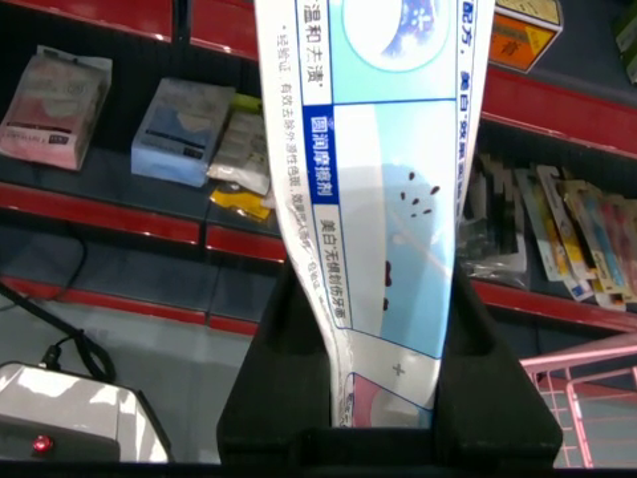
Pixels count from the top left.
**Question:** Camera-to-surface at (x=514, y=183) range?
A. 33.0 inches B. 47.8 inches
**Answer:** A. 33.0 inches

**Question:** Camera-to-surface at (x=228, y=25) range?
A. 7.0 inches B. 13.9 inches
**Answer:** B. 13.9 inches

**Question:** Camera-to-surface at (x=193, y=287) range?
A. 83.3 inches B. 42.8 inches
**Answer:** B. 42.8 inches

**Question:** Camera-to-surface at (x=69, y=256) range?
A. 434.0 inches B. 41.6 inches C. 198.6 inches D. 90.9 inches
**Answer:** B. 41.6 inches

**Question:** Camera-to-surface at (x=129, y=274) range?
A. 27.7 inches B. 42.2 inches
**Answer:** B. 42.2 inches

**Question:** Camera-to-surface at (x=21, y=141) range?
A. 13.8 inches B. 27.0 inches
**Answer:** B. 27.0 inches

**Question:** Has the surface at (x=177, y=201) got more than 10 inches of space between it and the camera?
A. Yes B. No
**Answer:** A. Yes

